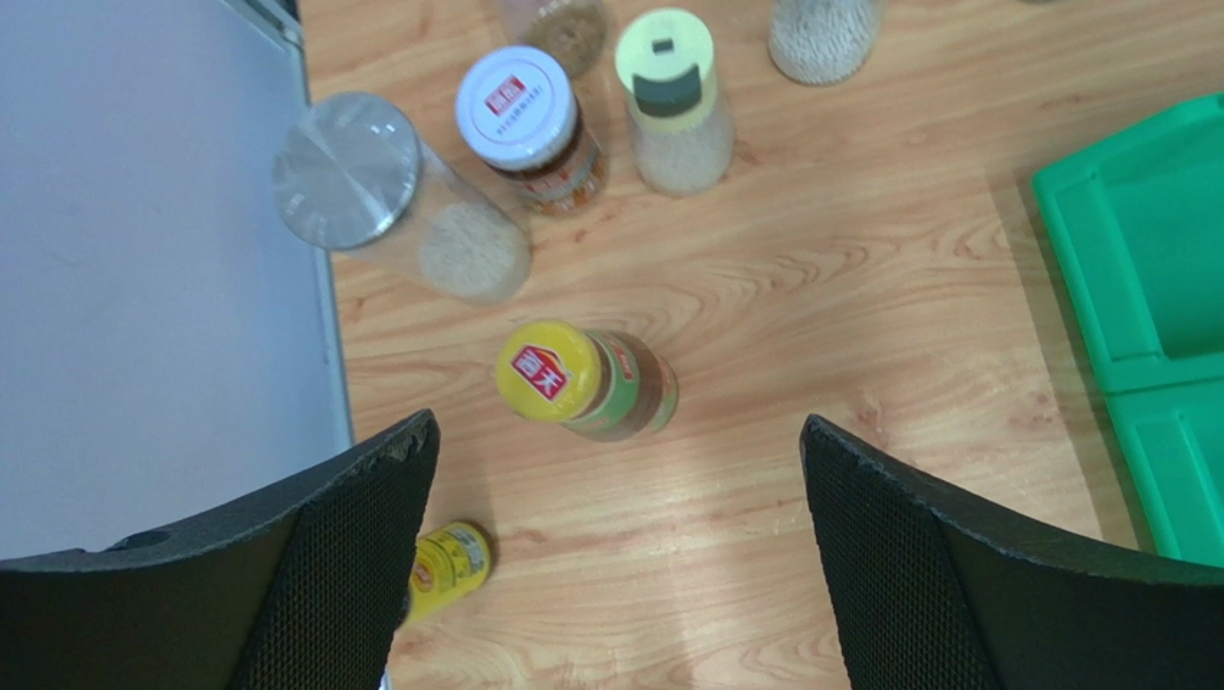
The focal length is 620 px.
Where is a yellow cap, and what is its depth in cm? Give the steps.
Position in the image: (550, 373)
Opposite edges: (496, 371), (601, 371)
Size in the image = 601 - 496 = 105 px
Real size: about 3.3 cm
Distance = focal length * real size / size in the image = 620 * 3.3 / 105 = 19.5 cm
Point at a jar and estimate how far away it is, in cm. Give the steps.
Position in the image: (525, 130)
Opposite edges: (488, 54), (567, 211)
Size in the image = sqrt((567 - 488)^2 + (211 - 54)^2) = 176 px
Real size: about 9.6 cm
Distance = focal length * real size / size in the image = 620 * 9.6 / 176 = 33.8 cm
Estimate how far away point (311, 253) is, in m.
0.461
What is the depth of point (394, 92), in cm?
43.5
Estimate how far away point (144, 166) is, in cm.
34.9
